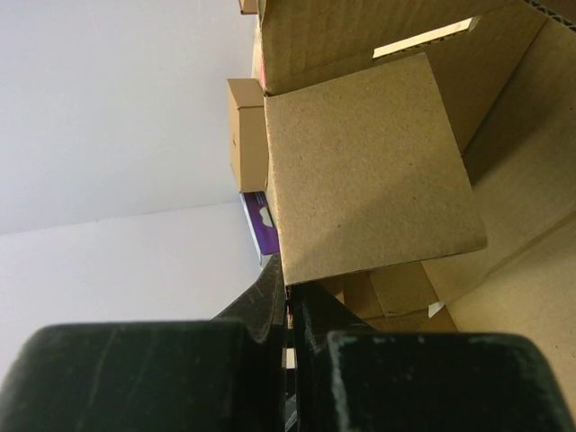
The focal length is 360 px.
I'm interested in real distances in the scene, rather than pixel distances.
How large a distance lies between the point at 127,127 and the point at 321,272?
0.69 metres

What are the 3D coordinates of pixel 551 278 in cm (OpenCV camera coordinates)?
(11.3, 2.5, 15.4)

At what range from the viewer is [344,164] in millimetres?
114

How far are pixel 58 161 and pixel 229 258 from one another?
0.44 metres

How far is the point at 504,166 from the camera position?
0.17m

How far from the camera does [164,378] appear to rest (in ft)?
0.10

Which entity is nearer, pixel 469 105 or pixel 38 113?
pixel 469 105

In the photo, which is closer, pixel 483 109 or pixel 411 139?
pixel 411 139

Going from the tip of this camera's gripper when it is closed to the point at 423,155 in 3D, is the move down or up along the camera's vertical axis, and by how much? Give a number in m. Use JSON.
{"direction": "up", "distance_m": 0.038}

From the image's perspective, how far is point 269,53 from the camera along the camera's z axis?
106 mm

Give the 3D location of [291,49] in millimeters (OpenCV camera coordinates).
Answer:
(-1, -51, 105)

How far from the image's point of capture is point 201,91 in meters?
0.65

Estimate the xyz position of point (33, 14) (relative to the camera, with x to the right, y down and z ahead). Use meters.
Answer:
(-0.350, -0.277, 0.469)

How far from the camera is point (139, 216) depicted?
0.96 m

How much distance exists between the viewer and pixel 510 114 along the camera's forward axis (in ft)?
0.52

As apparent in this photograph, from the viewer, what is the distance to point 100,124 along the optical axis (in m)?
0.66

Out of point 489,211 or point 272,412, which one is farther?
point 489,211

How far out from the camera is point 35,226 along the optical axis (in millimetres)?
875

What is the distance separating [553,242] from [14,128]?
0.78 meters

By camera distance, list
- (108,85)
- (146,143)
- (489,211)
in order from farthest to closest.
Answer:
1. (146,143)
2. (108,85)
3. (489,211)

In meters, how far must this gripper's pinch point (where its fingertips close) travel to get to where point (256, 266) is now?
0.81

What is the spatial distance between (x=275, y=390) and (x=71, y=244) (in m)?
1.00

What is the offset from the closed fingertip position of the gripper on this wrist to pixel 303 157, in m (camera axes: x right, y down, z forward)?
(0.004, -0.039, -0.032)

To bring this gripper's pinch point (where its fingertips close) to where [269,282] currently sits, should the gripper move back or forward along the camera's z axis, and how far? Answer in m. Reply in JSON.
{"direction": "back", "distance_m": 0.038}

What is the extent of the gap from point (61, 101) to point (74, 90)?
0.03 m

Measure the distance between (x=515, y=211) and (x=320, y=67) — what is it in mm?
118

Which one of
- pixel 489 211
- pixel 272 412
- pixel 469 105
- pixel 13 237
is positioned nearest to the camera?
pixel 272 412
